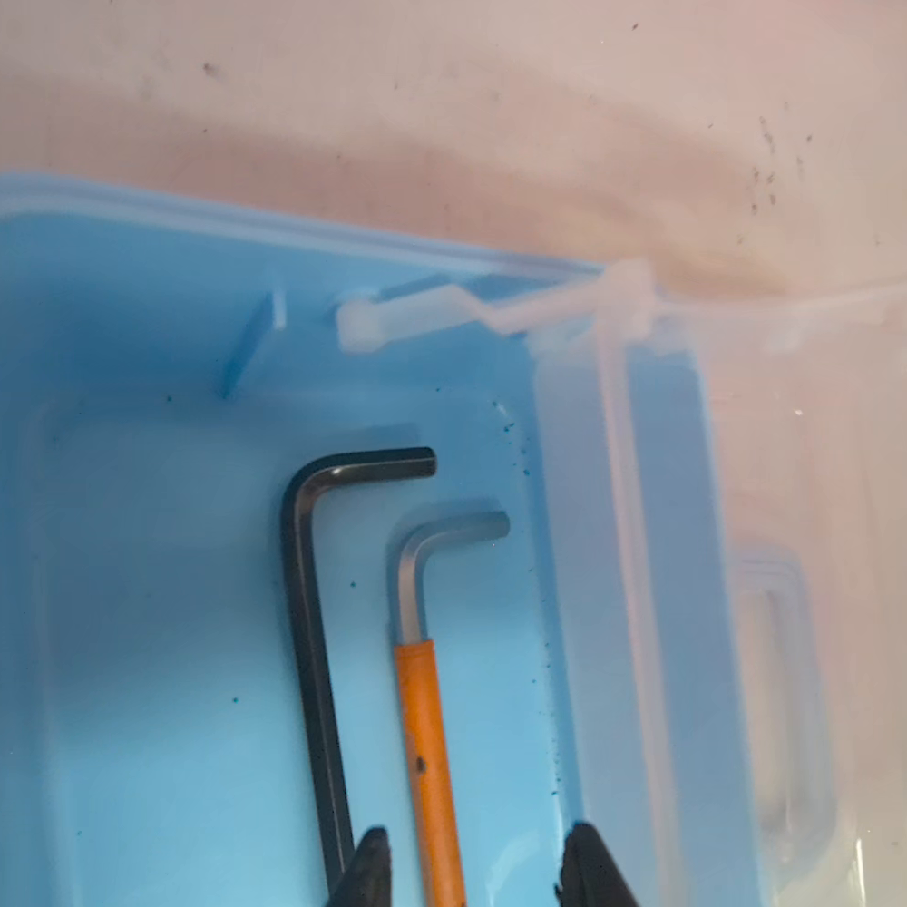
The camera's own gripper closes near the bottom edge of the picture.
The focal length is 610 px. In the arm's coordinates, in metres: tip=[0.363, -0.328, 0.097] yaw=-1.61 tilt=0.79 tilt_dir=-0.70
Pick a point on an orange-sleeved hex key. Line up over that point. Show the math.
Orange-sleeved hex key: at (475, 527)
Spot straight below the gripper: (308, 760)
Gap right in the image ≈ 0.051 m
Gap up in the image ≈ 0.061 m
Image right, in the arm's axes = (cos(yaw), sin(yaw)) = (cos(-1.61), sin(-1.61)) = (-0.039, -0.999)
Image up, in the arm's axes = (-sin(yaw), cos(yaw)) = (0.999, -0.039)
Move = gap right × image right + gap up × image up = 0.051 × (-0.039, -0.999) + 0.061 × (0.999, -0.039) = (0.059, -0.053) m
Target = tip + move = (0.363, -0.328) + (0.059, -0.053) = (0.422, -0.381) m
Length of the move = √(0.059² + (-0.053)²) = 0.079 m
Lined up before the move (within 0.02 m)? 0.079 ≥ 0.02, so no
